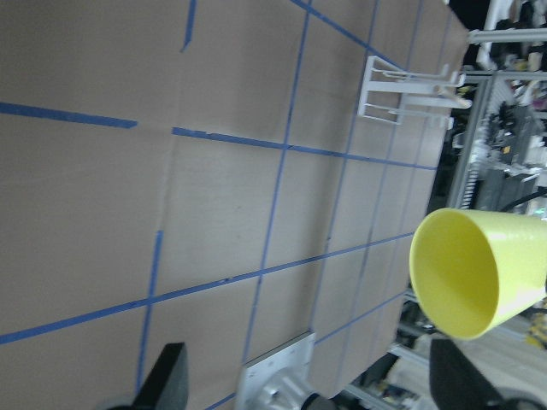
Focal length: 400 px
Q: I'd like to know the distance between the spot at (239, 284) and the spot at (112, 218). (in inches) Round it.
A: approximately 12 in
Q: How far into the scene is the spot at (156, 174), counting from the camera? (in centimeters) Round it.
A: approximately 52 cm
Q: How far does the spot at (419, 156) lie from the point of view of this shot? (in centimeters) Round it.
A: approximately 132 cm
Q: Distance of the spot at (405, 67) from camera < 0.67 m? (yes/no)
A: no
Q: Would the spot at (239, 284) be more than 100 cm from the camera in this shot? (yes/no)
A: no
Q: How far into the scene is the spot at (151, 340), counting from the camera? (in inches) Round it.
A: approximately 23 in
